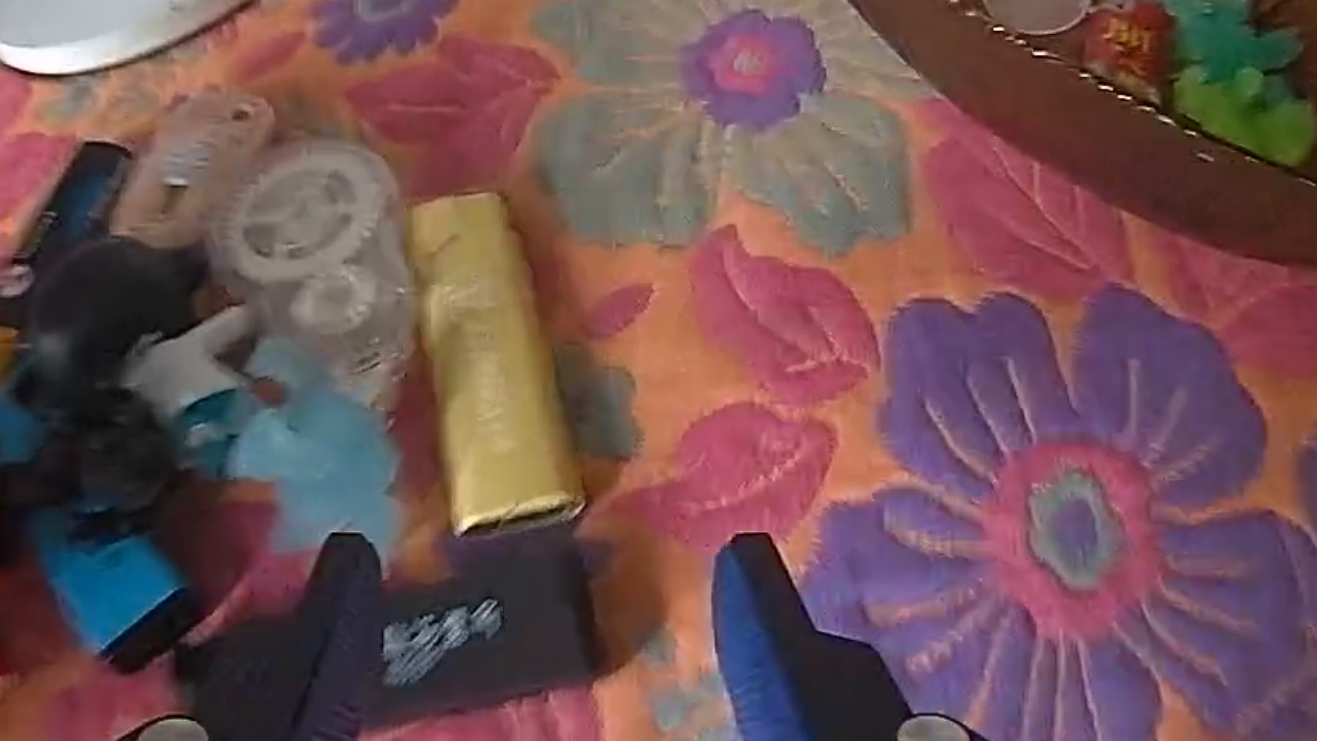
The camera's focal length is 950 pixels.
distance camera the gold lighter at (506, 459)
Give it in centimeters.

Depth: 17.9 cm.

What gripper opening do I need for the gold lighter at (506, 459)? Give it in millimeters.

I'd put it at 24 mm.

